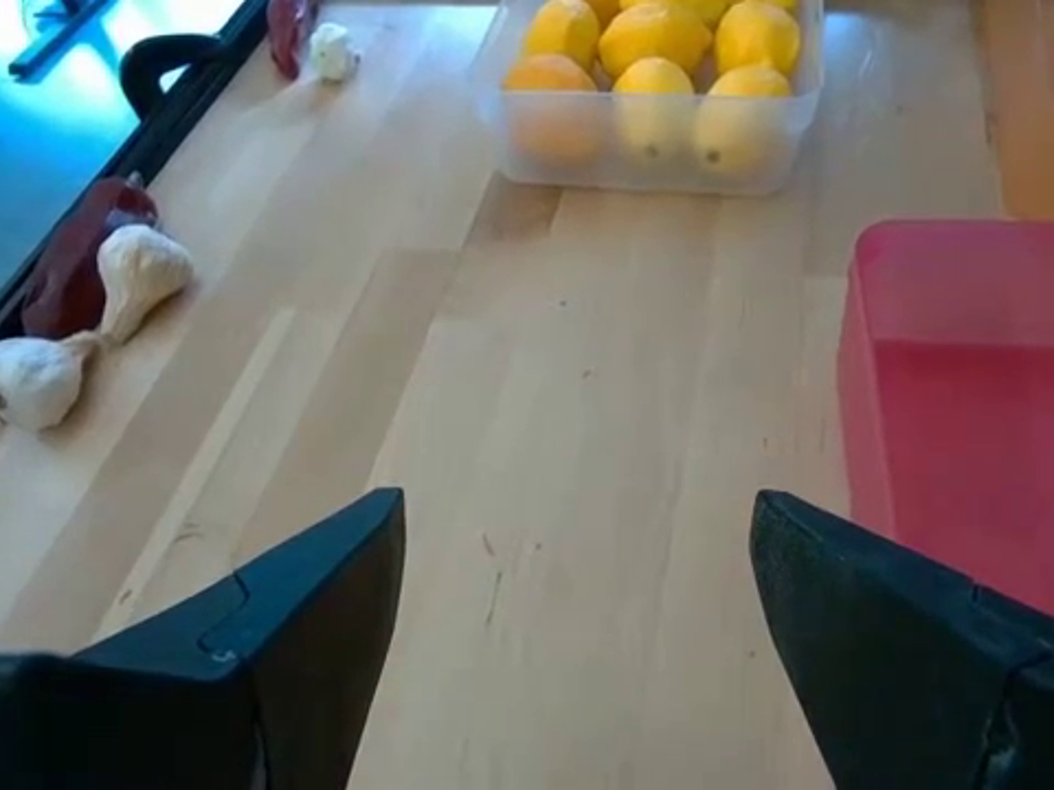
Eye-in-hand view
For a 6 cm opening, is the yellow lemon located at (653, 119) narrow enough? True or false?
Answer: True
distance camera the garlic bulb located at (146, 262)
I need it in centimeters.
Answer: I'd say 38.9 cm.
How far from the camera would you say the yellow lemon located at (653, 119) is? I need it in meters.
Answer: It's roughly 0.373 m from the lens.
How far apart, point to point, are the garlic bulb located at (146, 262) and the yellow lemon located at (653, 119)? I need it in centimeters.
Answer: About 28.6 cm.
